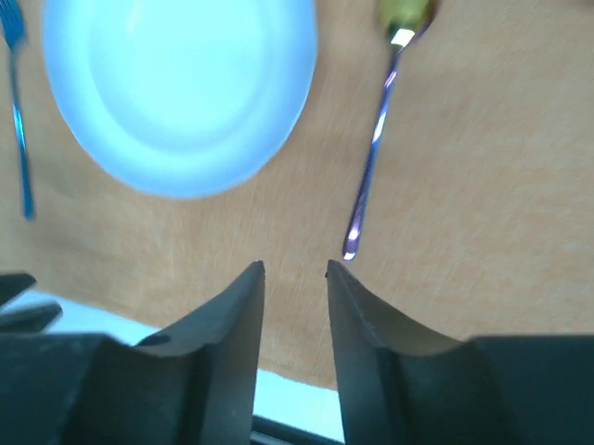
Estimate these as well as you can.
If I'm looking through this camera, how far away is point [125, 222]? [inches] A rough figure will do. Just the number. 13
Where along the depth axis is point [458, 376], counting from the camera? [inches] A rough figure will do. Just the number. 2
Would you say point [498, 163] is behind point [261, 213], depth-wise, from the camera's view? no
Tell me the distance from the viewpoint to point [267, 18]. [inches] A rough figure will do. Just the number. 10
